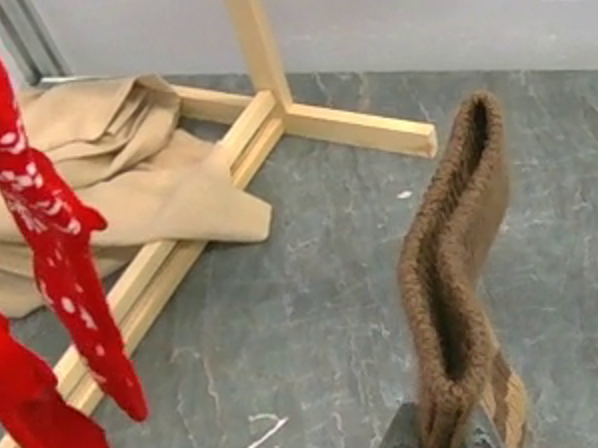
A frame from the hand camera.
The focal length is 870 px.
The brown sock located at <455, 263> is how far from the camera? I need it in mm. Format: JSON
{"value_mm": 122}

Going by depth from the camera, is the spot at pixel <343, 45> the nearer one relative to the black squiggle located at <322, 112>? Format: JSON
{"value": null}

Now find how far the spot at pixel <251, 37> is from the spot at pixel <277, 141>. I need it in mm. Format: JSON
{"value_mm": 92}

